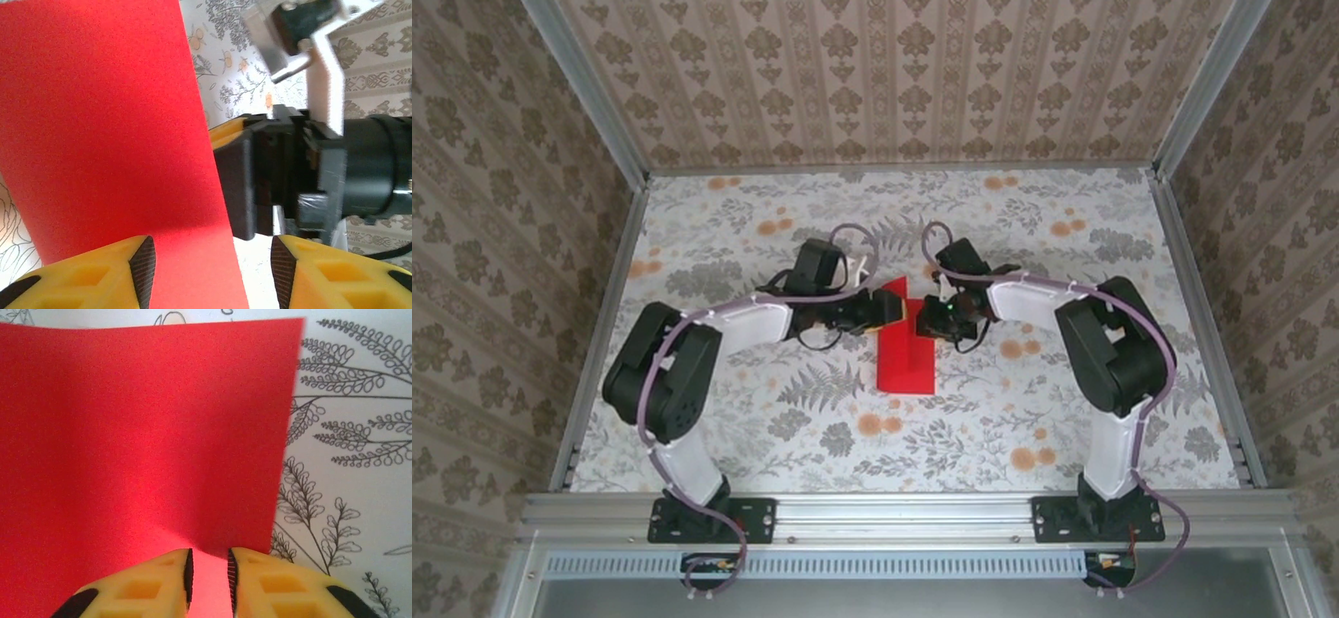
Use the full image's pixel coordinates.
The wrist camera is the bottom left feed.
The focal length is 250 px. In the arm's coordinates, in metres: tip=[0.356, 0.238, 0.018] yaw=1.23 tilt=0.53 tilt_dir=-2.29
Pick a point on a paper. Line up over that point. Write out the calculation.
Paper: at (148, 424)
Going straight down, the gripper lands at: (214, 555)
Offset right in the picture ≈ -0.026 m
Offset up in the picture ≈ 0.049 m
Picture right, in the arm's axes = (cos(yaw), sin(yaw)) = (cos(1.23), sin(1.23)) = (0.334, 0.942)
Picture up, in the arm's axes = (-sin(yaw), cos(yaw)) = (-0.942, 0.334)
Move = offset right × picture right + offset up × picture up = -0.026 × (0.334, 0.942) + 0.049 × (-0.942, 0.334) = (-0.055, -0.008) m
New position = tip + move = (0.356, 0.238) + (-0.055, -0.008) = (0.301, 0.230) m
Distance to move = √((-0.055)² + (-0.008)²) = 0.056 m
Lined up already (within 0.02 m)? 0.056 ≥ 0.02, so no
